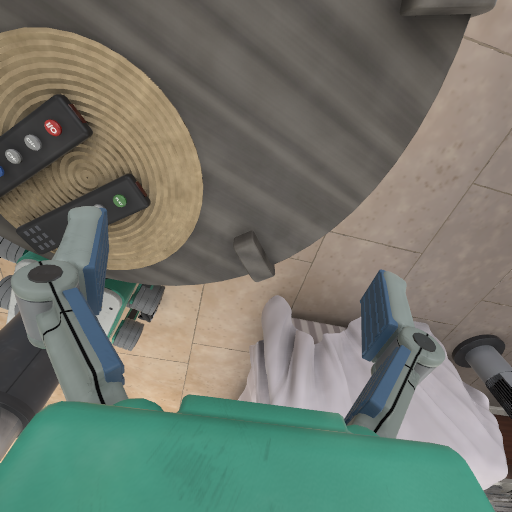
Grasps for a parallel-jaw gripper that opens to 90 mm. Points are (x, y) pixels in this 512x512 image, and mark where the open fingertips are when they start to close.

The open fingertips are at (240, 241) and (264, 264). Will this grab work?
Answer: No

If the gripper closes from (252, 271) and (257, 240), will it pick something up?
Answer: No

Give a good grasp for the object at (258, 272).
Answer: [[238, 263], [271, 249]]

